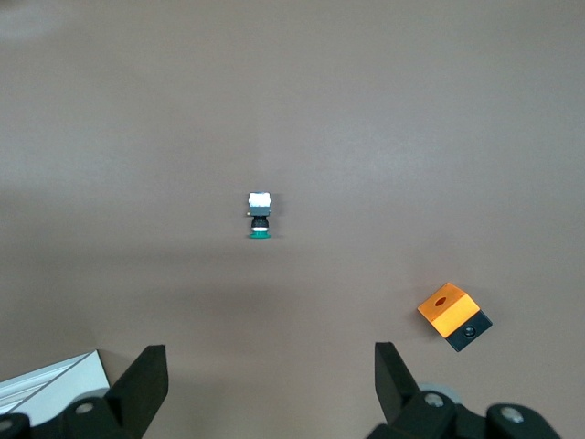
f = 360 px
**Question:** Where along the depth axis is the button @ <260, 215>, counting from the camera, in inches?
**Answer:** 23.2 in.

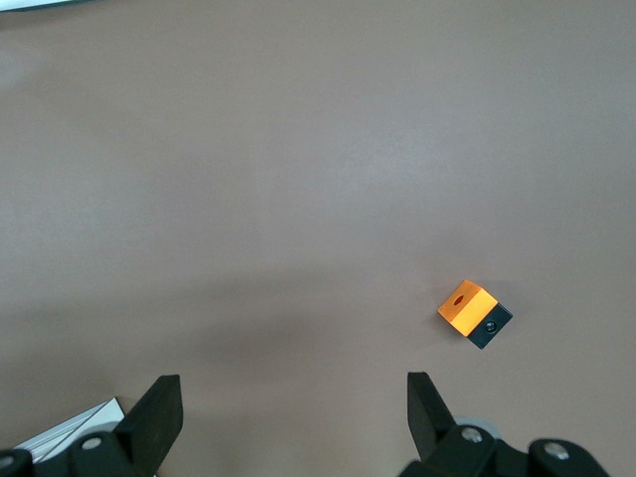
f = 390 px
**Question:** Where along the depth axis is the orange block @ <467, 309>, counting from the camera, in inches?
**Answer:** 22.5 in.

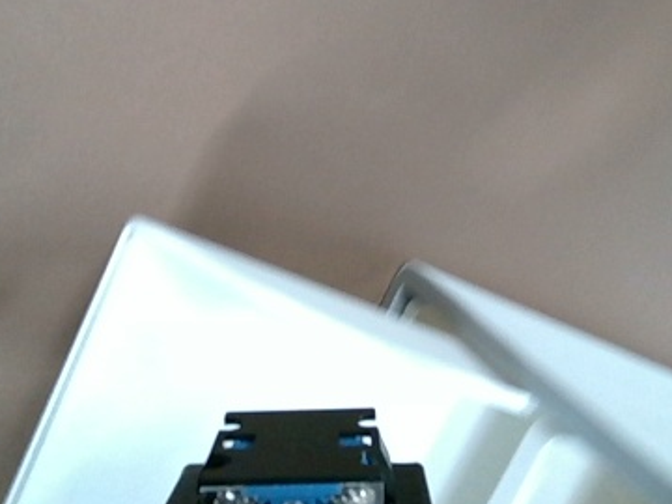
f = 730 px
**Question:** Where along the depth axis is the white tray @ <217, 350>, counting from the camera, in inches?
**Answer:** 11.7 in.

